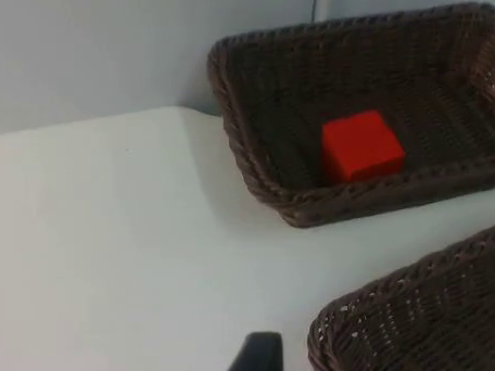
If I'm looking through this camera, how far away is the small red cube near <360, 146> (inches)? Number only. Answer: 20.2
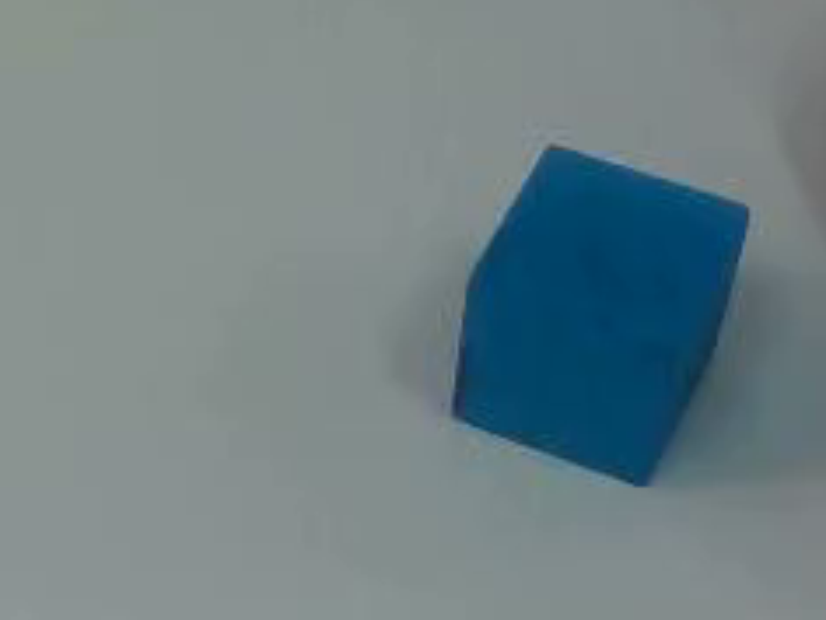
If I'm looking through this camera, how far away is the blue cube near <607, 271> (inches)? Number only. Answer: 18.5
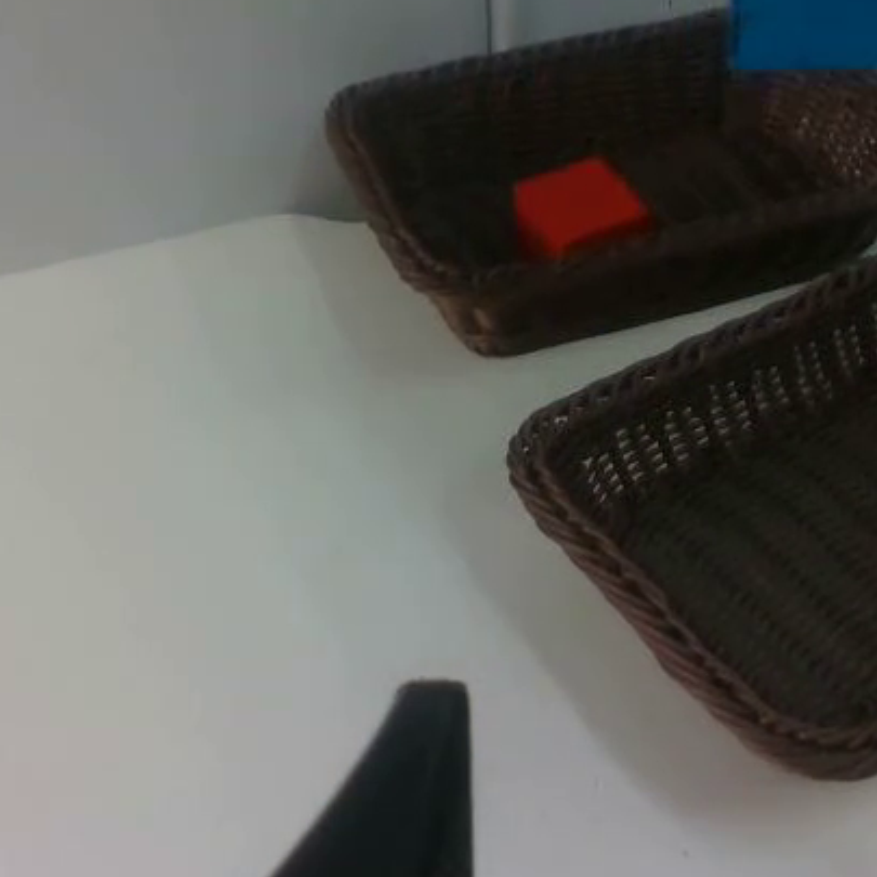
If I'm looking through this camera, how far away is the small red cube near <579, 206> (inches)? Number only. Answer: 25.1
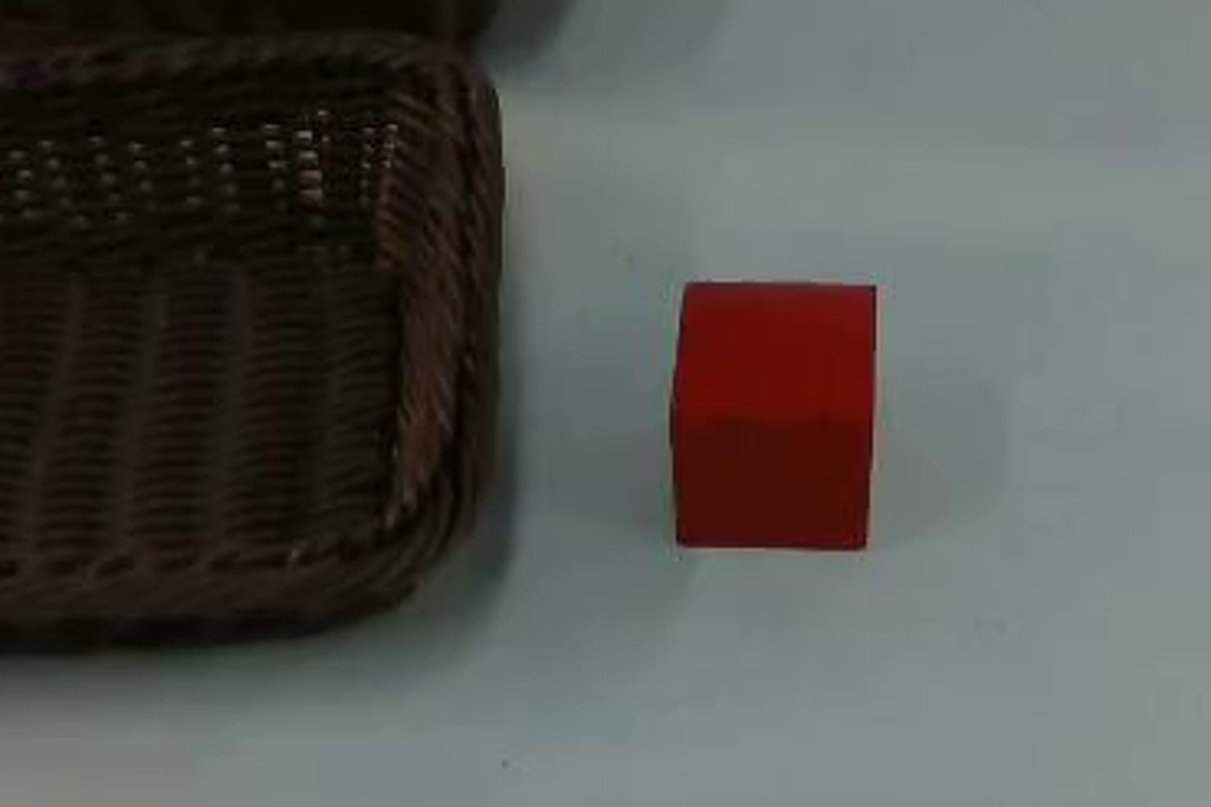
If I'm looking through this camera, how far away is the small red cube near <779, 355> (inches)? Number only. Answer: 18.9
